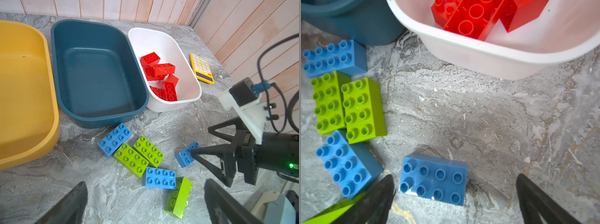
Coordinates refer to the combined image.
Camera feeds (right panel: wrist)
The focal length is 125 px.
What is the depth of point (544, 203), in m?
0.066
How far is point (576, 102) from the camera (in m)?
0.130
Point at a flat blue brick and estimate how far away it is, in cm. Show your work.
Pixel: (433, 178)
Edge pixels: (401, 173), (466, 184)
Span in pixels = √((466 - 401)² + (184 - 173)²) = 66 px
True span ≈ 6.2 cm
Depth = focal length × true span / span in pixels = 125 × 6.2 / 66 = 11.7 cm
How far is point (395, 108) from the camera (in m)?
0.151
